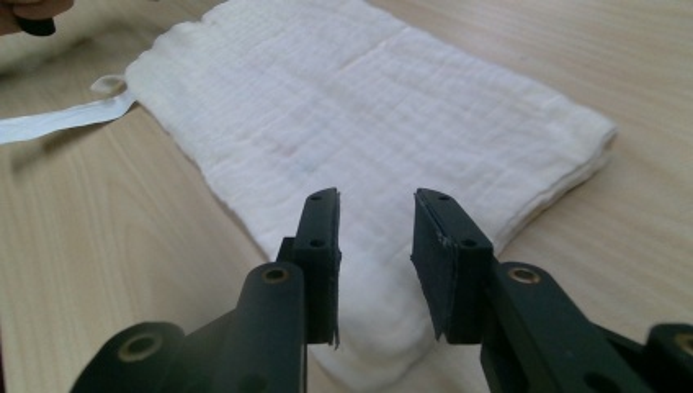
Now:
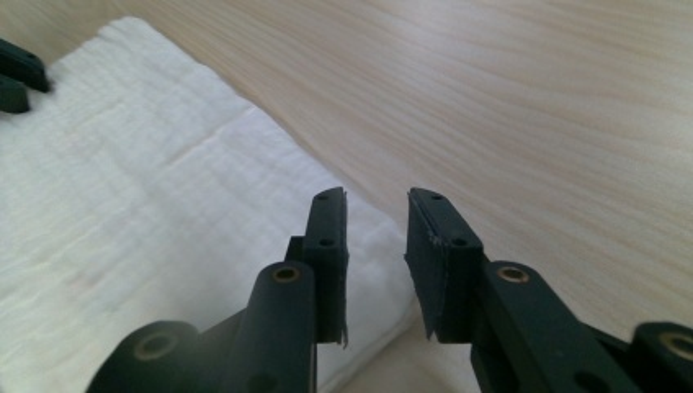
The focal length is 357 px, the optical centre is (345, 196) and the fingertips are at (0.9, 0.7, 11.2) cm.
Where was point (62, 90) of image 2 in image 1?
[228, 27]
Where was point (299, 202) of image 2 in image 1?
[473, 86]
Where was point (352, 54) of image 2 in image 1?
out of view
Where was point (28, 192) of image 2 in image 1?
[218, 96]
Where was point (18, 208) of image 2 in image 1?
[213, 105]
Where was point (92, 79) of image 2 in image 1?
[252, 17]
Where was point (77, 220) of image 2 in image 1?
[267, 111]
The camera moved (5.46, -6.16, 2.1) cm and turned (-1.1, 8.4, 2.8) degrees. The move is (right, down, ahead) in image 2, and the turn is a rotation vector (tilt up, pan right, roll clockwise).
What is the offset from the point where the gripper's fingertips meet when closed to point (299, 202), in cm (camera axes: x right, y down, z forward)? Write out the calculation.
Same point in image 1: (473, 86)
Lens distortion: small
Without the rotation = (473, 86) rotated by (1.1, -8.4, -2.8) degrees = (412, 78)
Disparity in y = 78 − 202 = -124 px
Pixels from centre = 78 − 196 = -118 px
Depth = (focal length × move down − pixels from centre × move ahead) ÷ disparity = (357 × (-6.16) − (-118) × 2.1) ÷ (-124) = (-2199.12 − (-247.8)) ÷ (-124) = -1951.32 ÷ (-124) = 15.7 cm
Right of the camera = (x − centre x) × depth ÷ focal length = (299 − 345) × 15.7 ÷ 357 = -2.0 cm
Down from the camera = (y − centre y) × depth ÷ focal length = (202 − 196) × 15.7 ÷ 357 = 0.3 cm
Offset = (right, down, depth) − fingertips = (-2.0, 0.3, 15.7) − (0.9, 0.7, 11.2) = (-2.9, -0.4, 4.5) cm
If I closed now, would that point be between the fingertips? no
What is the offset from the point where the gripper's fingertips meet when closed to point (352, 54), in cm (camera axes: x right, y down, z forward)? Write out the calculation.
Same point in image 1: out of view, so can't triangulate
Depth by eye ≈ 20.9 cm
Right of the camera = (x − centre x) × depth ÷ focal length = (352 − 345) × 20.9 ÷ 357 = 0.4 cm
Down from the camera = (y − centre y) × depth ÷ focal length = (54 − 196) × 20.9 ÷ 357 = -8.3 cm
Offset = (right, down, depth) − fingertips = (0.4, -8.3, 20.9) − (0.9, 0.7, 11.2) = (-0.5, -9.0, 9.7) cm
If I closed now, would that point be between the fingertips? no
